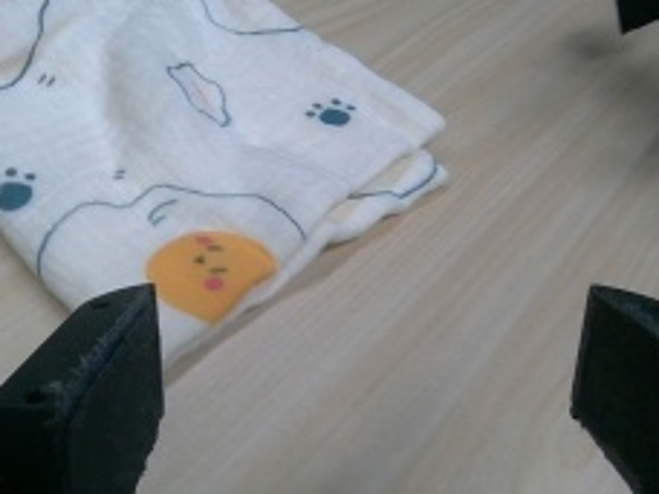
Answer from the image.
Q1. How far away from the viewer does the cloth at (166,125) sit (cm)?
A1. 20.1 centimeters

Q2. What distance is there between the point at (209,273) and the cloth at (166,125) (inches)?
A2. 2.2 inches

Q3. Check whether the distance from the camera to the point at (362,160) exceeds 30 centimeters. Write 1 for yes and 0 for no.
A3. 0

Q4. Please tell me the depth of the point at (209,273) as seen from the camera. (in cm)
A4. 17.8 centimeters

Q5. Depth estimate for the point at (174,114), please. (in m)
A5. 0.203 meters

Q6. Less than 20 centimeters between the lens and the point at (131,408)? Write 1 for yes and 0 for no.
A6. 1

